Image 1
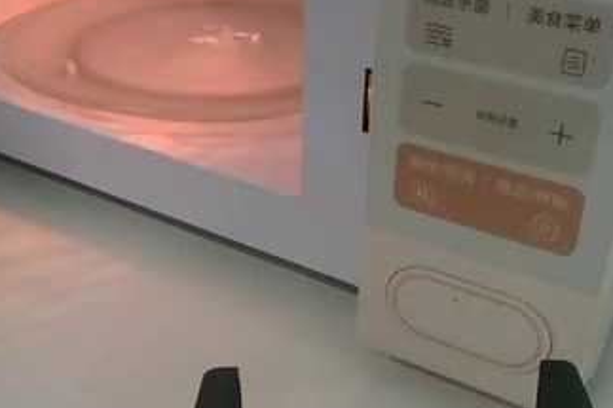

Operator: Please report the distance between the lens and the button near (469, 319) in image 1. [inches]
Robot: 9.8 inches
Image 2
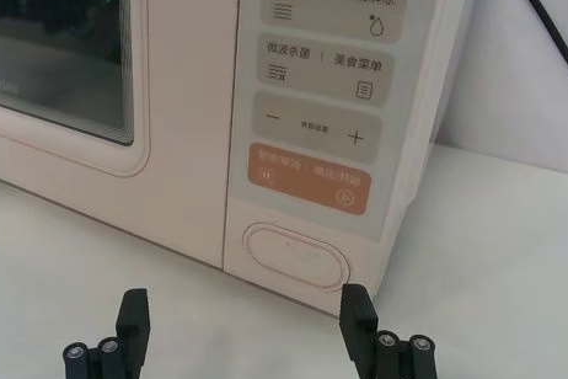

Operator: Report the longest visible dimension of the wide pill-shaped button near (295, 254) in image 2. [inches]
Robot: 2.2 inches
